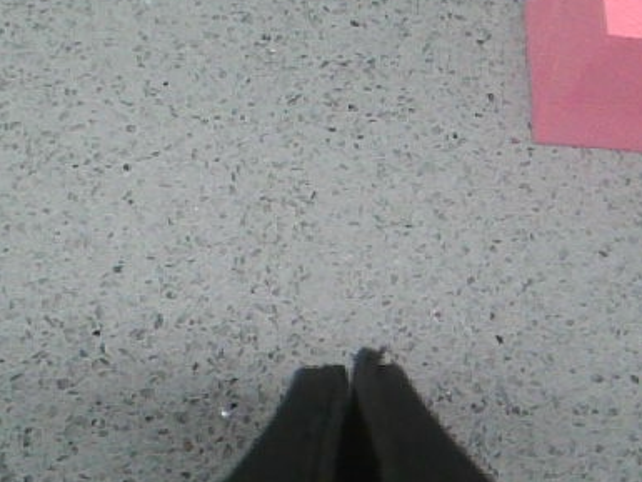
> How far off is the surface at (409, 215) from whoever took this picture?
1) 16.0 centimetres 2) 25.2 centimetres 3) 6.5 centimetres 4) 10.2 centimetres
2
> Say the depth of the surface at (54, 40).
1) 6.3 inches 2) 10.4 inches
2
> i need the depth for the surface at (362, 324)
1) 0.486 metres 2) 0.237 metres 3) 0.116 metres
2
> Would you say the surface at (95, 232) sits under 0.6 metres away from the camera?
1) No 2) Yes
2
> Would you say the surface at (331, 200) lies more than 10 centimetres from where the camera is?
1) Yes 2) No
1
